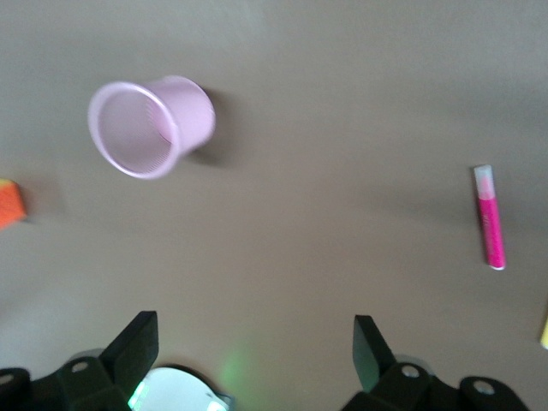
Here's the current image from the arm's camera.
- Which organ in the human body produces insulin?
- The pancreas.
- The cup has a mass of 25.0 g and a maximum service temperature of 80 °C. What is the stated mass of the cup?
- The stated mass of the cup is 25.0 g.
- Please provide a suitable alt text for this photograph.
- Several small, colourful objects lie scattered on a plain grey surface beneath a robotic gripper.
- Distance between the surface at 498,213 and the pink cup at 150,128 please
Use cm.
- 41.5 cm
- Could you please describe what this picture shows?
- The picture shows a pale pink cup on its side, a bright pink pen-like item with a pale end, part of an orange object at the left edge, a bit of something yellow at the right edge, and two black gripper fingers with a whitish rounded object between them, all against a grey surface.
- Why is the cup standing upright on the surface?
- It is not upright; it is lying on its side.
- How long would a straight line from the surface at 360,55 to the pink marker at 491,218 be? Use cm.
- 22.9 cm
